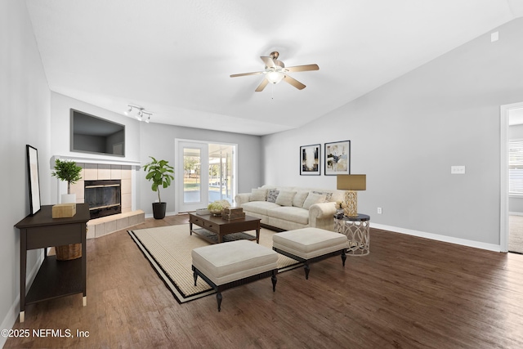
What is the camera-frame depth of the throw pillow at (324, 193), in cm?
457.0
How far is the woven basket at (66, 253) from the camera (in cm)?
286.3
